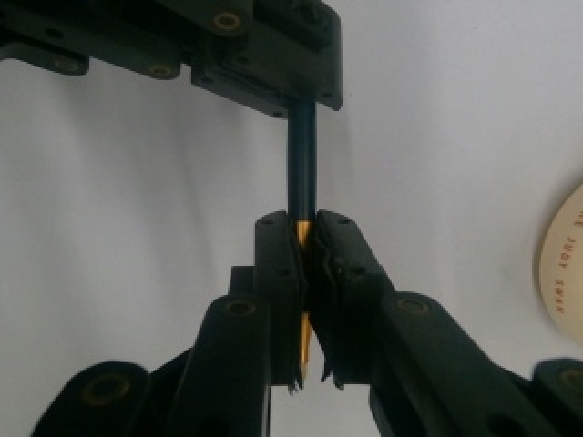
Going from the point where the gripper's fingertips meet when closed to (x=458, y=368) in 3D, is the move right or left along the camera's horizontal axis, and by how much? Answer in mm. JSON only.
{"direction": "right", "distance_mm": 20}

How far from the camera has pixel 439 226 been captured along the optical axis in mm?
191

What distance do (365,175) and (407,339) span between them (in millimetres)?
123

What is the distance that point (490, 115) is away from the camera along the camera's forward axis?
183 millimetres

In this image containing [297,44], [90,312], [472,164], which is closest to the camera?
[297,44]

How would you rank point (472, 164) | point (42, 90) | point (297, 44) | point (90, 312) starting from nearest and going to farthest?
point (297, 44) < point (42, 90) < point (90, 312) < point (472, 164)

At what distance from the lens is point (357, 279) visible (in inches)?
2.97

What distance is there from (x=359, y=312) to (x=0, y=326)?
16.1 cm

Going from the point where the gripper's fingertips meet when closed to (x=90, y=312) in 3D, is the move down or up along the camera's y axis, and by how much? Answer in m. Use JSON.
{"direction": "down", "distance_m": 0.034}

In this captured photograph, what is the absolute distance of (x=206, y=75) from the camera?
89mm

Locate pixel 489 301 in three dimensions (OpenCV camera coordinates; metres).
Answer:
(0.100, 0.042, 0.207)

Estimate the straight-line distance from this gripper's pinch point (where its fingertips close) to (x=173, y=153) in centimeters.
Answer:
7.5

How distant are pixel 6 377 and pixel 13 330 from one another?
23 mm

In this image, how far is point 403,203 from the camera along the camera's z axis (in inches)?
7.24

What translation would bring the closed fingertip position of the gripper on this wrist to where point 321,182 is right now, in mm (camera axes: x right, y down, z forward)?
(11, -22, 61)

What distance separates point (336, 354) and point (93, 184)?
0.12m

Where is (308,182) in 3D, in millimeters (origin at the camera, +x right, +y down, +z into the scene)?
(4, -8, 95)

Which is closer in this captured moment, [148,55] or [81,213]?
[148,55]

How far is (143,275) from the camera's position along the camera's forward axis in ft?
0.55

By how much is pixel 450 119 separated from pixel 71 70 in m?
0.15

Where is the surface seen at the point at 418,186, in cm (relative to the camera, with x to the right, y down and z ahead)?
(5.7, -1.5, 18.4)

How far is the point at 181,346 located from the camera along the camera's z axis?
0.582 ft

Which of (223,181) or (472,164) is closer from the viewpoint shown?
(223,181)

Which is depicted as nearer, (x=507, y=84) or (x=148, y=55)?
(x=148, y=55)

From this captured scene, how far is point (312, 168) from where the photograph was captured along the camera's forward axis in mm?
95

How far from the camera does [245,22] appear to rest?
0.07 m

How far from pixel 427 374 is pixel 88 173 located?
14.5 cm
